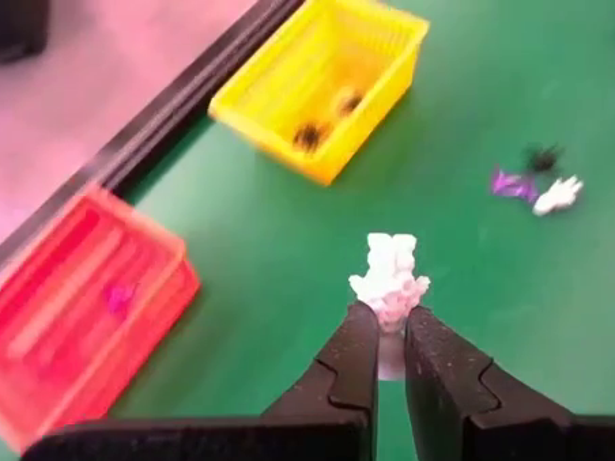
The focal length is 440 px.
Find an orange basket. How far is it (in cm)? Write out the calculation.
Position in the image: (42, 359)
Endpoints: (15, 270), (132, 376)
Span in the image = √((132 − 15)² + (376 − 270)²) = 158 px
Physical span ≈ 11.4 cm
Depth = focal length × physical span ÷ span in the image = 440 × 11.4 ÷ 158 = 31.7 cm
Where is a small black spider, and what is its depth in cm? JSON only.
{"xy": [542, 157], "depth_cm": 34.4}
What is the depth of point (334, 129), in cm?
38.4
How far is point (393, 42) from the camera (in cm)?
37.0
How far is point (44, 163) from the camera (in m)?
1.652
